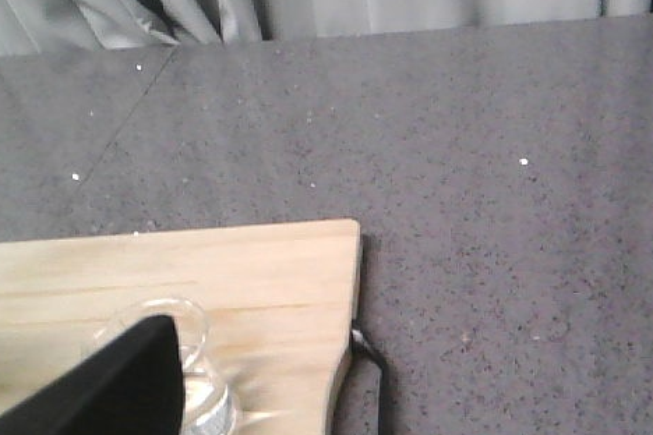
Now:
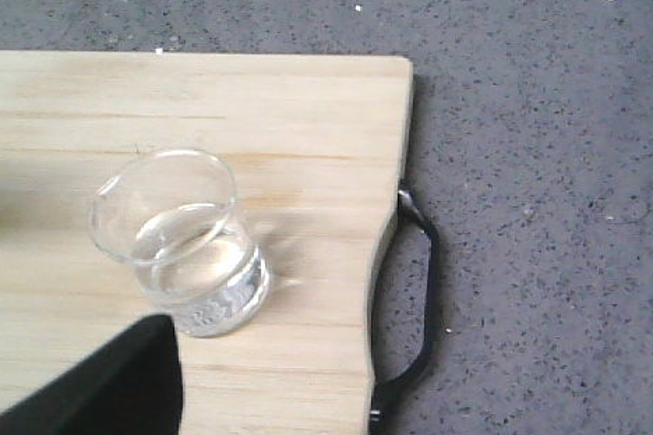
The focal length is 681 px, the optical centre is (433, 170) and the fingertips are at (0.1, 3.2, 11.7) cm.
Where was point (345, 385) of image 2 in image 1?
out of view
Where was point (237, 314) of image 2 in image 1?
out of view
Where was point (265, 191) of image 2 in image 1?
[232, 340]
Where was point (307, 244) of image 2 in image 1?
[270, 382]
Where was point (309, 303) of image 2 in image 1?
[272, 432]
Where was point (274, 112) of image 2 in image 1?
[239, 273]
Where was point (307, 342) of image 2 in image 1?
out of view
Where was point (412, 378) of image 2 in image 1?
out of view
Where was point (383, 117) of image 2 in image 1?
[335, 269]
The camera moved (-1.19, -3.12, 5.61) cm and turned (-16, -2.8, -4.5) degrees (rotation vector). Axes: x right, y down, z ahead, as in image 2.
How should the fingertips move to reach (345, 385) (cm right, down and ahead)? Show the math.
Match in image 1: out of view, so can't triangulate
Estimated depth ≈ 25.2 cm
Right of the camera = (x - centre x) · depth / focal length = (345 - 433) · 25.2 / 681 = -3.3 cm
Down from the camera = (y - centre y) · depth / focal length = (385 - 170) · 25.2 / 681 = 8.0 cm
From the fingertips = (right, down, depth) - fingertips = (-3.3, 8.0, 25.2) - (0.1, 3.2, 11.7) = (-3.4, 4.8, 13.5) cm
Between the fingers? no
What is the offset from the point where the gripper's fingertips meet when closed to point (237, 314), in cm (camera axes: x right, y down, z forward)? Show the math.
Match in image 1: out of view, so can't triangulate
Estimated depth ≈ 27.0 cm
Right of the camera = (x - centre x) · depth / focal length = (237 - 433) · 27.0 / 681 = -7.8 cm
Down from the camera = (y - centre y) · depth / focal length = (314 - 170) · 27.0 / 681 = 5.7 cm
From the fingertips = (right, down, depth) - fingertips = (-7.8, 5.7, 27.0) - (0.1, 3.2, 11.7) = (-7.9, 2.5, 15.3) cm
Between the fingers? no
